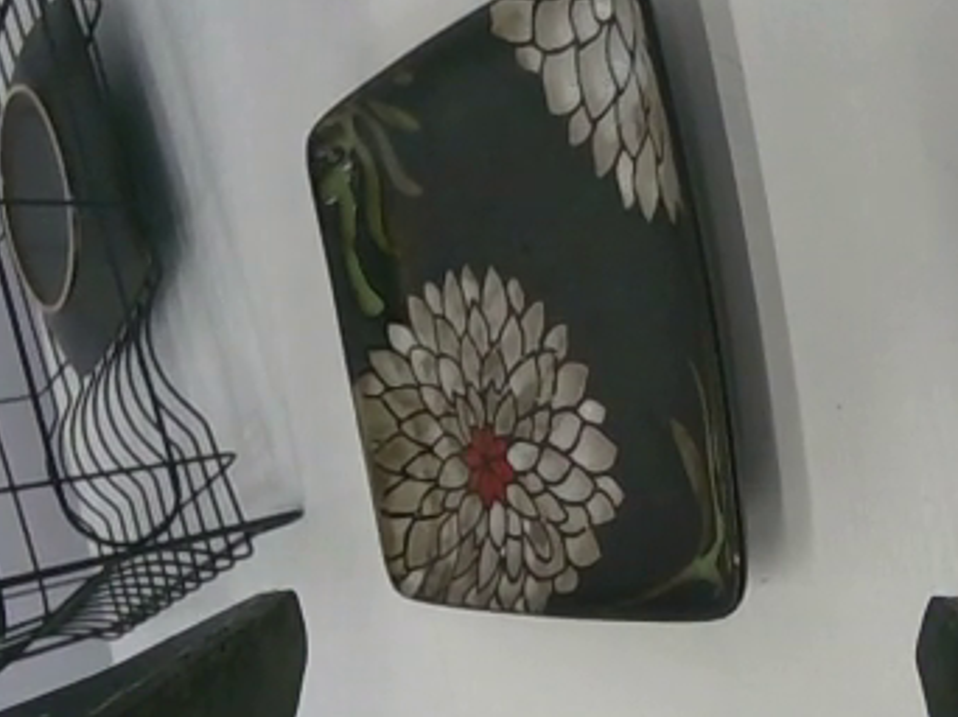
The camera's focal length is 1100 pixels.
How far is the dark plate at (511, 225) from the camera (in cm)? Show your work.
Real size ≈ 19.5 cm
Opposite edges: (470, 16), (585, 615)
Size in pixels = √((585 − 470)² + (615 − 16)²) = 610 px
Distance = focal length × real size / size in pixels = 1100 × 19.5 / 610 = 35.2 cm
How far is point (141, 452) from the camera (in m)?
0.695
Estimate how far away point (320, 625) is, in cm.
54.8
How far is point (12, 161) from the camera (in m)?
0.611
